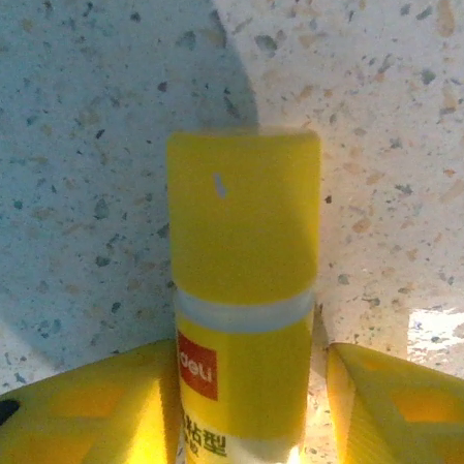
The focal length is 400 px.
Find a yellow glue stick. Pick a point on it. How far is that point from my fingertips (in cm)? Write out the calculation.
Where the fingertips would meet: at (255, 363), depth ≈ 9.3 cm
Yellow glue stick: at (242, 190), depth ≈ 5.6 cm
Ahead = object depth − fingertip depth = 5.6 − 9.3 = -3.7 cm
Right of the fingertips ≈ -0.2 cm
Down from the fingertips ≈ -3.8 cm
Total distance = √(ahead² + right² + down²) = √((-3.7)² + (-0.2)² + (-3.8)²) = 5.3 cm
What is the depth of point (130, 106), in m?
0.077
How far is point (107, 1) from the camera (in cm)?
7.2
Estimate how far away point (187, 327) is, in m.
0.066
